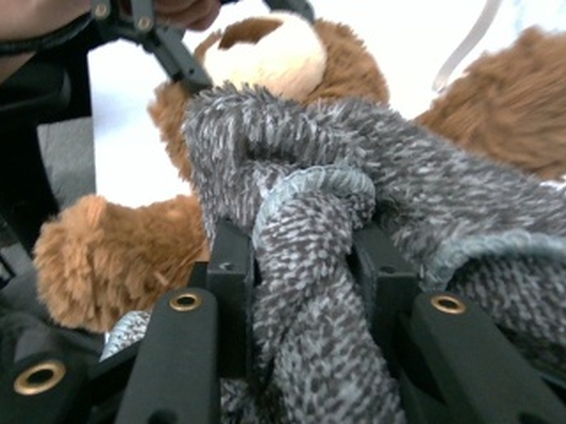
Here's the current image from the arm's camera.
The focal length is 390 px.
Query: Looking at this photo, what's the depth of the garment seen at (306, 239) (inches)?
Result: 3.3
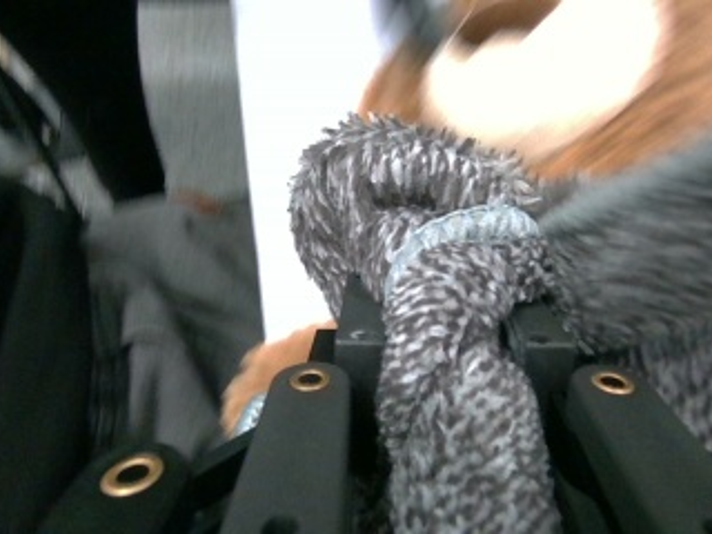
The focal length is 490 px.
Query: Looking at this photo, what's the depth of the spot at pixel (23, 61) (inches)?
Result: 15.0
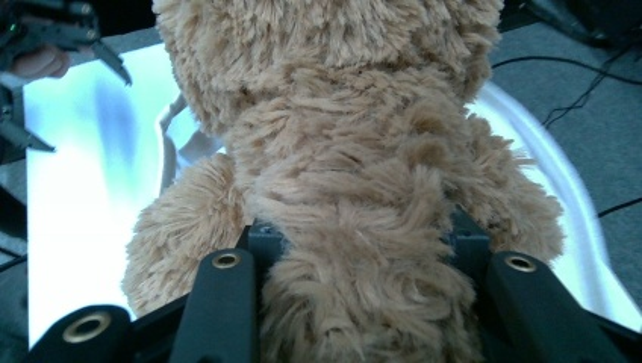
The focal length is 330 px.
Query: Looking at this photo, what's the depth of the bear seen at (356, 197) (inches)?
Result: 2.9
